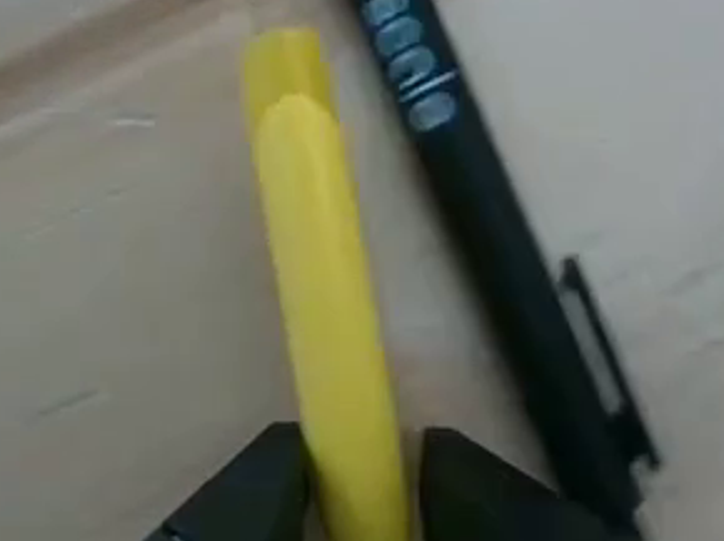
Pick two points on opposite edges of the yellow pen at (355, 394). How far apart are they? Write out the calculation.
True size ≈ 1.1 cm
Opposite edges: (299, 405), (392, 388)
Size in pixels = sqrt((392 - 299)^2 + (405 - 388)^2) = 95 px
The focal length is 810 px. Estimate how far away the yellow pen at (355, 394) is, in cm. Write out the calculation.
Depth = focal length * true size / size in pixels = 810 * 1.1 / 95 = 9.4 cm
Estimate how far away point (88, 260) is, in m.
0.100
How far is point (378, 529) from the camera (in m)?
0.091
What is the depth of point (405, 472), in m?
0.093
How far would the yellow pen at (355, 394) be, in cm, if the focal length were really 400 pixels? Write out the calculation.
Depth = focal length * true size / size in pixels = 400 * 1.1 / 95 = 4.6 cm
